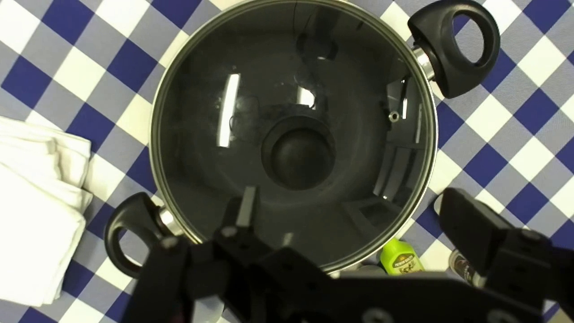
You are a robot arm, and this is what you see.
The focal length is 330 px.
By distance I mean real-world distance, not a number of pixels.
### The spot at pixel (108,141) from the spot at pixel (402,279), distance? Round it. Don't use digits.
thirty-nine centimetres

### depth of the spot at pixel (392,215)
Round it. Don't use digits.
thirty-one centimetres

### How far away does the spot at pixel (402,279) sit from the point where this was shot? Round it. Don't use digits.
ten centimetres

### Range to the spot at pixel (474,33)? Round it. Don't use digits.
thirty-eight centimetres

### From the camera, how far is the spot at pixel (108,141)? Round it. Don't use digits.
thirty-nine centimetres

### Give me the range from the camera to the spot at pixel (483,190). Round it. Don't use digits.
forty-three centimetres

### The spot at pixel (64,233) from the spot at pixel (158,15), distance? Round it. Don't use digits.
twenty-six centimetres

